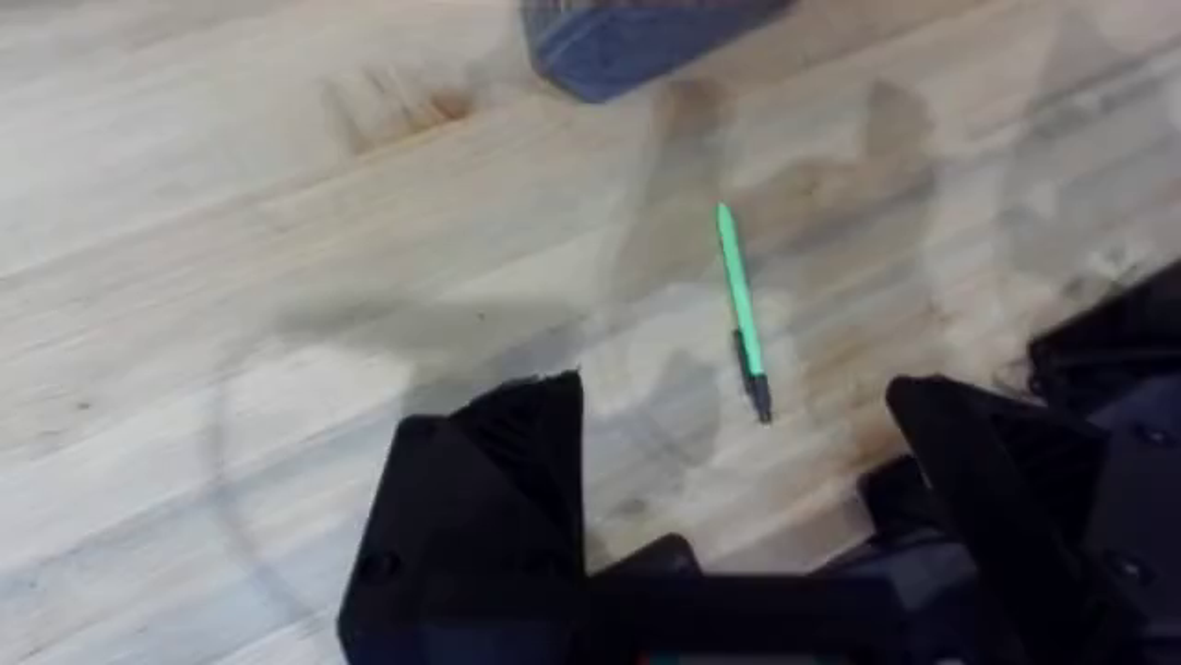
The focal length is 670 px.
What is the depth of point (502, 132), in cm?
40.4
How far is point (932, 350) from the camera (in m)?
0.475
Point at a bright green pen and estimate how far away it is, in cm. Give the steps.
Pixel: (748, 350)
Edge pixels: (719, 206), (763, 421)
Apparent size = √((763 − 719)² + (421 − 206)²) = 219 px
Physical size ≈ 14.2 cm
Depth = focal length × physical size ÷ apparent size = 670 × 14.2 ÷ 219 = 43.4 cm
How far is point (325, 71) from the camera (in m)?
0.381
